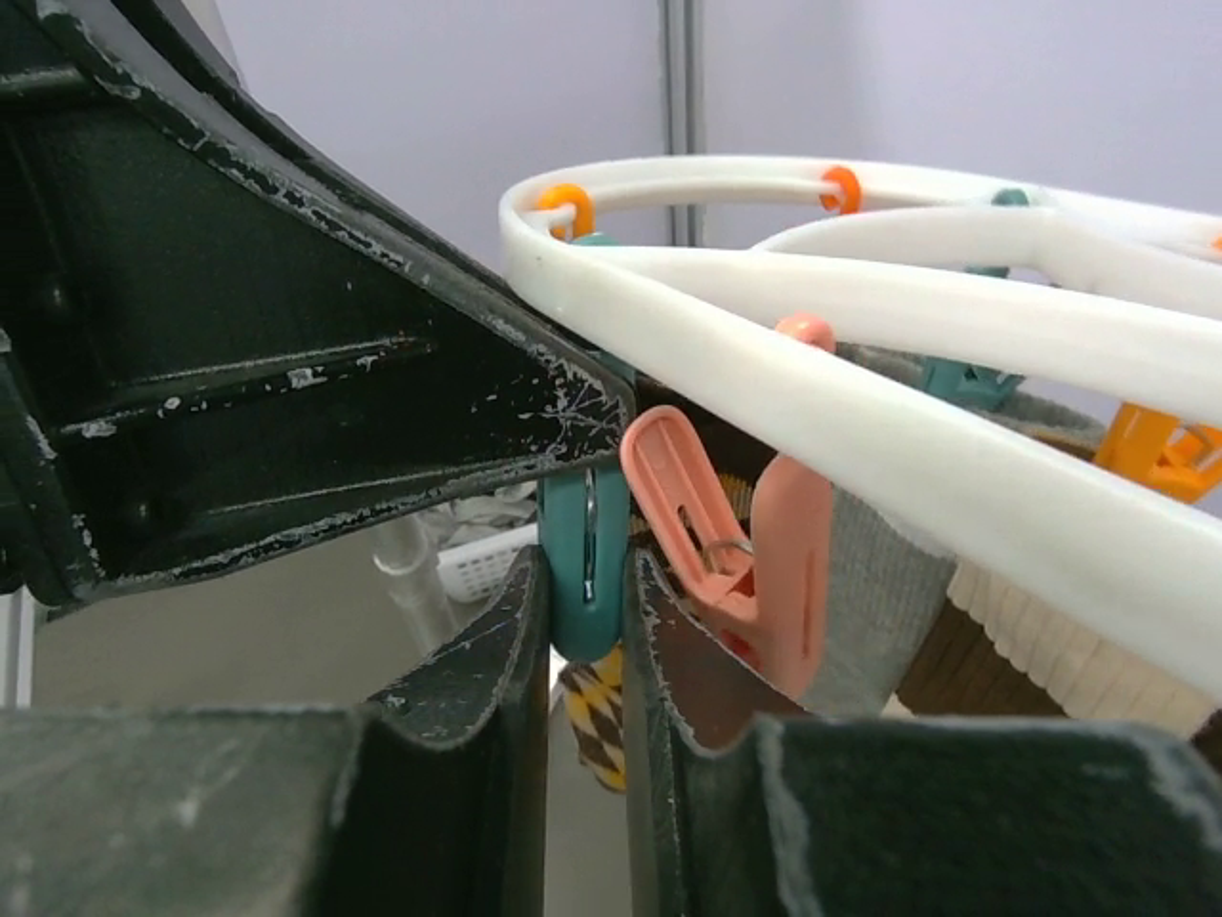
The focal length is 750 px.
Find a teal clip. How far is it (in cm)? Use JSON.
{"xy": [585, 545], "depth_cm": 12.9}
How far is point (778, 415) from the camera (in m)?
0.088
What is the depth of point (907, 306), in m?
0.099
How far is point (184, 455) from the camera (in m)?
0.110
